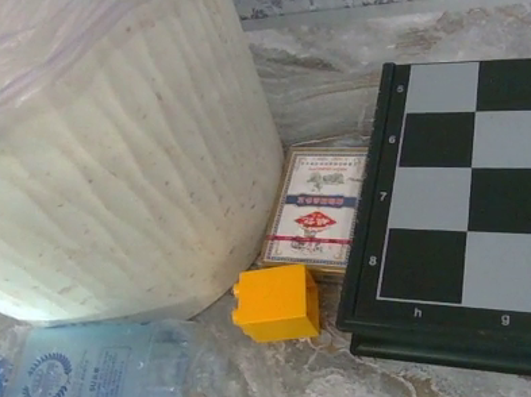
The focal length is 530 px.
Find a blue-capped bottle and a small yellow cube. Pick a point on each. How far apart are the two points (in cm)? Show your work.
Blue-capped bottle: at (97, 377), depth ≈ 25.9 cm
Small yellow cube: at (277, 299), depth ≈ 28.5 cm
Gap in the image plane ≈ 9.5 cm
Depth gap = 28.5 - 25.9 = 2.6 cm
Straight-line distance = √(gap in the image plane² + depth gap²) = √(9.5² + 2.6²) = 9.8 cm
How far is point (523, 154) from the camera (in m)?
0.279
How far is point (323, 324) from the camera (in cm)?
30.5
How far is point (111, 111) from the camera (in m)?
0.197
